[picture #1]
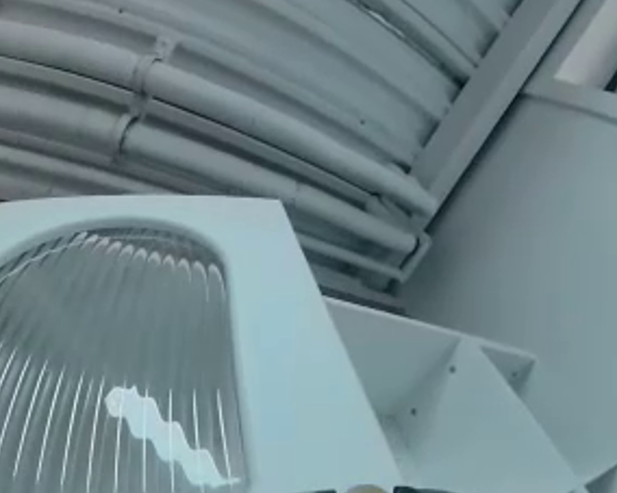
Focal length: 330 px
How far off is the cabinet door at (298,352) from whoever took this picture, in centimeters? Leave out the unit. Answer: 15.5
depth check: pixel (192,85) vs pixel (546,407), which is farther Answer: pixel (192,85)
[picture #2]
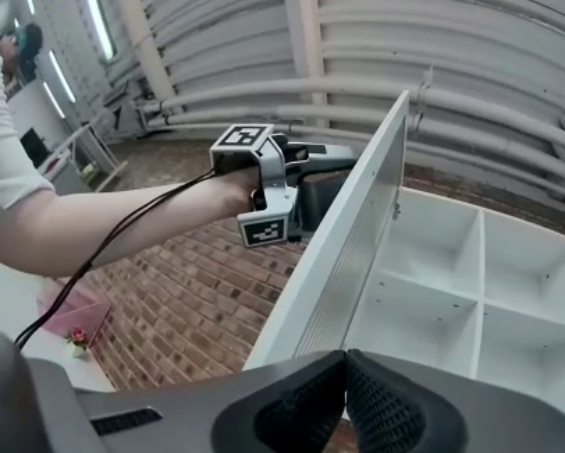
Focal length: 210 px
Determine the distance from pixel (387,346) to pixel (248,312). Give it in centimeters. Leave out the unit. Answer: 61.3
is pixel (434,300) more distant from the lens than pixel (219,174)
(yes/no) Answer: yes
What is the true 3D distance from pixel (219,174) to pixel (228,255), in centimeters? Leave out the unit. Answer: 93.7
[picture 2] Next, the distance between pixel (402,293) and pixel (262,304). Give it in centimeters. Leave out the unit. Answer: 63.3
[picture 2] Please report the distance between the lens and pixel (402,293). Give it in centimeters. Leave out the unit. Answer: 49.3
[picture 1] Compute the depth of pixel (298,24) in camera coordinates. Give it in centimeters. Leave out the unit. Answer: 126.8
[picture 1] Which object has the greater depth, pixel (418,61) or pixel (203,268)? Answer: pixel (418,61)
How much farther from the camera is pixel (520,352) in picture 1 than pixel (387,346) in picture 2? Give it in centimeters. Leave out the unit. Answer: 12.9
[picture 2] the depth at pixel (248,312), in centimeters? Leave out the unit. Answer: 92.9
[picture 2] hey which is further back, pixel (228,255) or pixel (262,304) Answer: pixel (228,255)
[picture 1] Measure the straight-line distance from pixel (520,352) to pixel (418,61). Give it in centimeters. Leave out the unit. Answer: 134.3
